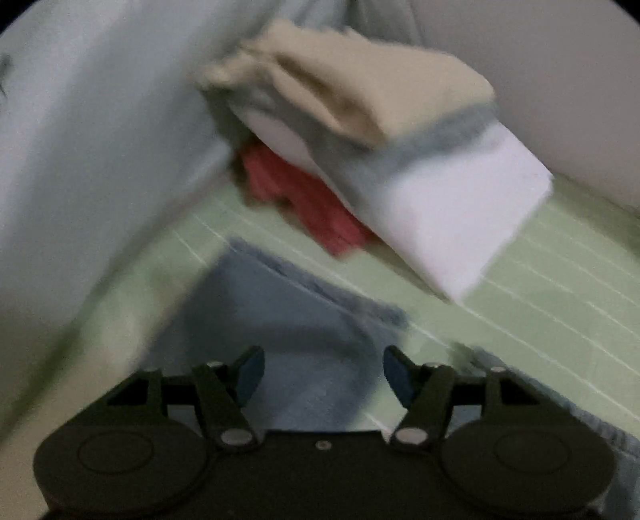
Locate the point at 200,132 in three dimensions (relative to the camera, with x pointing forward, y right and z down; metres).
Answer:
(0.330, -0.166, -0.192)

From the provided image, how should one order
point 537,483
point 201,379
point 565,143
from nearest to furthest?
point 537,483 → point 201,379 → point 565,143

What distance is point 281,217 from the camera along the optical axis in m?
0.360

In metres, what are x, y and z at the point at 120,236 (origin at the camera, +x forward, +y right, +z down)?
(0.302, -0.258, -0.053)

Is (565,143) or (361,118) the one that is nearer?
(361,118)

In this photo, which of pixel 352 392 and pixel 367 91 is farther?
pixel 352 392

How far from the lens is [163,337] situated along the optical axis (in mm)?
274

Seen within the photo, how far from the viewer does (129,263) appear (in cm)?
36.2

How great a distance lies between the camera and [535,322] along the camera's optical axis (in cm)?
20.1

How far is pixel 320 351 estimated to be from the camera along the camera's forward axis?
232 millimetres

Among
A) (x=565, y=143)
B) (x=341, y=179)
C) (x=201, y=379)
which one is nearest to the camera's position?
(x=201, y=379)

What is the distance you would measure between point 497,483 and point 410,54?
0.886 feet

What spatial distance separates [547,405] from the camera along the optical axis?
2.29 inches

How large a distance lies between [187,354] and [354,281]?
174mm

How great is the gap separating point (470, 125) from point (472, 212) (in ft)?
0.309

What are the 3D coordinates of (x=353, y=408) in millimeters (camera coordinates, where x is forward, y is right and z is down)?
(196, 18, 91)

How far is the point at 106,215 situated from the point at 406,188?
0.319m

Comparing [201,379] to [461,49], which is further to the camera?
[461,49]

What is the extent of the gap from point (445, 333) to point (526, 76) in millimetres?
364

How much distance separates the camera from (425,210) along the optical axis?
22.5 cm

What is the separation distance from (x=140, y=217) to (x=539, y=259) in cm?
45.5

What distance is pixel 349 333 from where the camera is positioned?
23.7 centimetres

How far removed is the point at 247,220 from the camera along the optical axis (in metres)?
0.374
